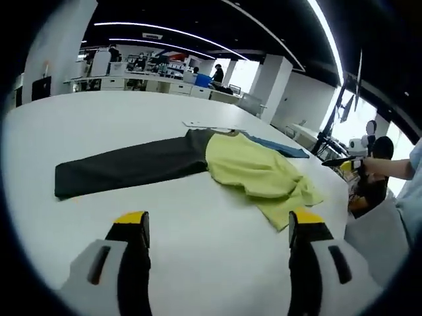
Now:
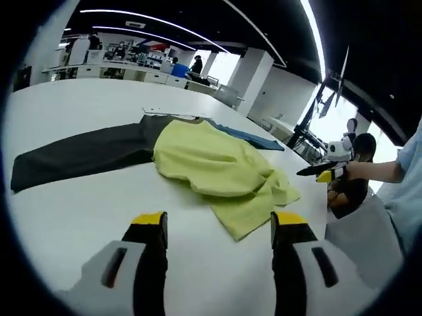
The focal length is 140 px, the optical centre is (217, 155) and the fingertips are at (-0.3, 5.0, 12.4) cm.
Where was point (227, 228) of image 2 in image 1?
[271, 222]
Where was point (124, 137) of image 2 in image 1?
[176, 150]
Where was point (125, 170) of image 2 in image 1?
[184, 178]
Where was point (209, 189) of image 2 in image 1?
[257, 192]
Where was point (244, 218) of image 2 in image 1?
[282, 215]
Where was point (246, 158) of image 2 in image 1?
[278, 166]
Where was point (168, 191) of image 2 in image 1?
[225, 195]
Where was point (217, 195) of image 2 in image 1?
[263, 196]
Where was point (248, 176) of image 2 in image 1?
[282, 181]
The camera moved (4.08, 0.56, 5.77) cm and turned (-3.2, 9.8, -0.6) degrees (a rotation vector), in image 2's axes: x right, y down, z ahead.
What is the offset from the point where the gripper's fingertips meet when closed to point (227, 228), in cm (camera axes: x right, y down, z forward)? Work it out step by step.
Same point in image 1: (271, 222)
Lens distortion: too large to triangulate
Depth by eye ≈ 17.0 cm
Right of the camera ≈ 1.4 cm
Down from the camera ≈ 9.9 cm
From the fingertips = (right, down, depth) - fingertips = (1.4, 9.9, 17.0) - (-0.3, 5.0, 12.4) = (1.7, 4.9, 4.6) cm
Is that point where the fingertips would close? no
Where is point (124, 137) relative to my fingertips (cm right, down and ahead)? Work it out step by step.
Same point in image 1: (176, 150)
Lens distortion: too large to triangulate
Depth by eye ≈ 23.7 cm
Right of the camera ≈ -18.8 cm
Down from the camera ≈ -3.7 cm
From the fingertips = (right, down, depth) - fingertips = (-18.8, -3.7, 23.7) - (-0.3, 5.0, 12.4) = (-18.5, -8.7, 11.3) cm
Is that point where the fingertips would close? no
